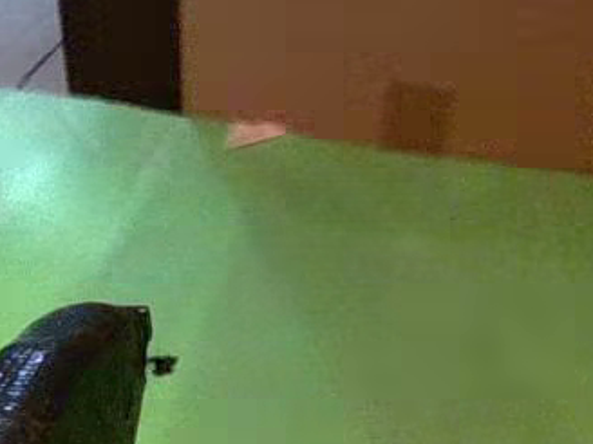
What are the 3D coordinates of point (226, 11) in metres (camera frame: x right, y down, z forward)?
(-0.047, -0.143, 0.506)

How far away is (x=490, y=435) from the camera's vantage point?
0.324 m

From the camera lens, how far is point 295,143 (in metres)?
0.530

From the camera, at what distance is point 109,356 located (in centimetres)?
8.3

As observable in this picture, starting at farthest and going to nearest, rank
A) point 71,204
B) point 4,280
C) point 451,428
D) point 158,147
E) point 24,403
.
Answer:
point 158,147, point 71,204, point 4,280, point 451,428, point 24,403

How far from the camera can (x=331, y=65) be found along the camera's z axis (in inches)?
20.23

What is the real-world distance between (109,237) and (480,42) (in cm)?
27.4

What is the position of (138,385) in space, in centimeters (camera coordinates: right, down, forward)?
(-2.1, 2.2, 9.7)

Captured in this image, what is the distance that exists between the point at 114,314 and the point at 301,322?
0.287 meters

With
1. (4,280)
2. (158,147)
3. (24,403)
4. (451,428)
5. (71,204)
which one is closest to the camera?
(24,403)

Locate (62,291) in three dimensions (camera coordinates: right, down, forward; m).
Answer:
(-0.117, 0.036, 0.372)

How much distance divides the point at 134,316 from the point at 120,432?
0.048ft

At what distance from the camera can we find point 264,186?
47.8 centimetres

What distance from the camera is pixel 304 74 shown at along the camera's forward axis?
1.708ft

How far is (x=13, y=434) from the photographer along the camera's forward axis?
2.57 inches

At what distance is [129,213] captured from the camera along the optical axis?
43.5 cm

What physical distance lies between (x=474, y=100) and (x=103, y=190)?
0.259 m

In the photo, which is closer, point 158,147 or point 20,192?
point 20,192

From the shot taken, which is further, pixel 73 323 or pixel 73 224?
pixel 73 224

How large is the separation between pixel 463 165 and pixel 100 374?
1.561 ft

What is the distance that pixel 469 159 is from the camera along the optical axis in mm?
535

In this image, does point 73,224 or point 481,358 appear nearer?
point 481,358

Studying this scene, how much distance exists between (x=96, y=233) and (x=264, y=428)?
0.535ft
